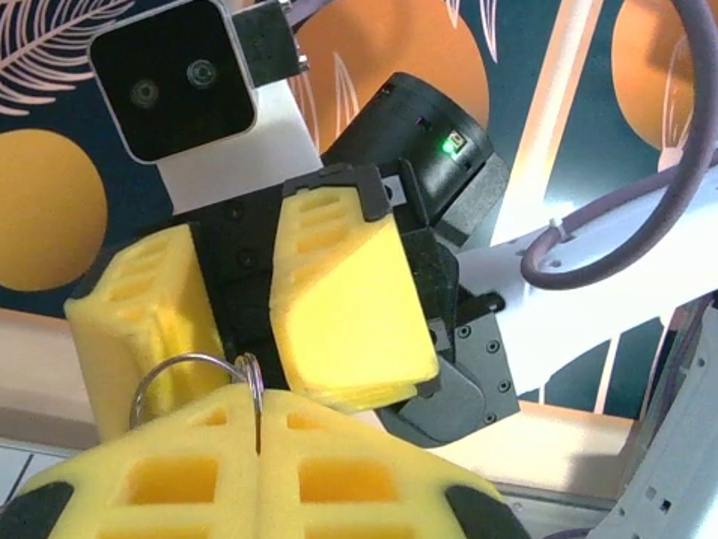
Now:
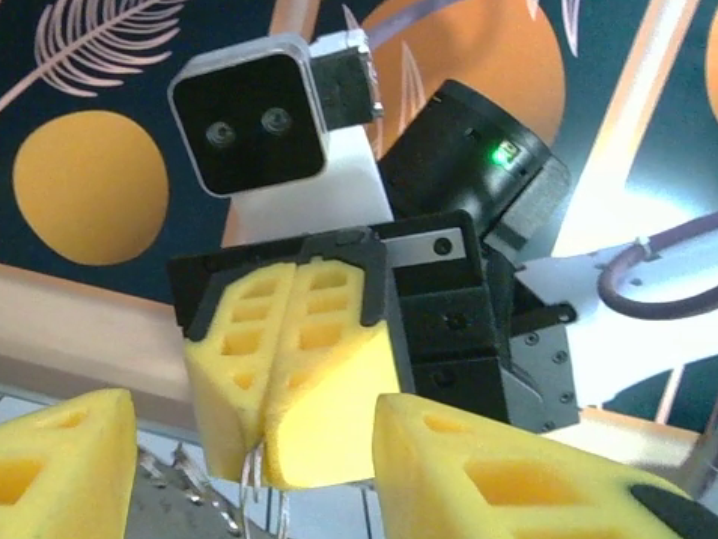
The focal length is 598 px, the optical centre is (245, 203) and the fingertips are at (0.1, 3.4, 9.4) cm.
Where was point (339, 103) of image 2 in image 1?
[264, 56]
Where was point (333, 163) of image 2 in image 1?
[263, 118]
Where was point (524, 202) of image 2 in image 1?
[467, 197]
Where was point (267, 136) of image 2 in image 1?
[193, 91]
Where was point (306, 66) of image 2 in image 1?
[228, 16]
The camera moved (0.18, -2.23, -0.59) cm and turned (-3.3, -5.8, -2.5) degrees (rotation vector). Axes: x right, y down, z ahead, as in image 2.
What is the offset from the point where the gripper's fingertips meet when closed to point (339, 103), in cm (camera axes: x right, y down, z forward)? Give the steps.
Match in image 1: (264, 56)
Lens distortion: small
With the camera's turn undone = (264, 56) rotated by (3.3, 5.8, 2.5) degrees = (333, 20)
Disparity in y = 20 − 103 = -83 px
Pixels from centre = 20 − 203 = -183 px
Depth = (focal length × move down − pixels from centre × move ahead) / disparity = (598 × (-2.23) − (-183) × (-0.59)) / (-83) = (-1333.54 − 107.97) / (-83) = -1441.51 / (-83) = 17.4 cm
Right of the camera = (x − centre x) × depth / focal length = (339 − 245) × 17.4 / 598 = 2.7 cm
Down from the camera = (y − centre y) × depth / focal length = (103 − 203) × 17.4 / 598 = -2.9 cm
Offset = (right, down, depth) − fingertips = (2.7, -2.9, 17.4) − (0.1, 3.4, 9.4) = (2.6, -6.3, 8.0) cm
Is that point where the fingertips would close? no
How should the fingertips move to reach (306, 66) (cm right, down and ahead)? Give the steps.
Match in image 1: (228, 16)
Lens distortion: small
With the camera's turn undone = (228, 16) rotated by (3.3, 5.8, 2.5) degrees = (298, -22)
Disparity in y = -22 − 66 = -88 px
Pixels from centre = -22 − 203 = -225 px
Depth = (focal length × move down − pixels from centre × move ahead) / disparity = (598 × (-2.23) − (-225) × (-0.59)) / (-88) = (-1333.54 − 132.75) / (-88) = -1466.29 / (-88) = 16.7 cm
Right of the camera = (x − centre x) × depth / focal length = (306 − 245) × 16.7 / 598 = 1.7 cm
Down from the camera = (y − centre y) × depth / focal length = (66 − 203) × 16.7 / 598 = -3.8 cm
Offset = (right, down, depth) − fingertips = (1.7, -3.8, 16.7) − (0.1, 3.4, 9.4) = (1.6, -7.2, 7.3) cm
Is that point where the fingertips would close? no
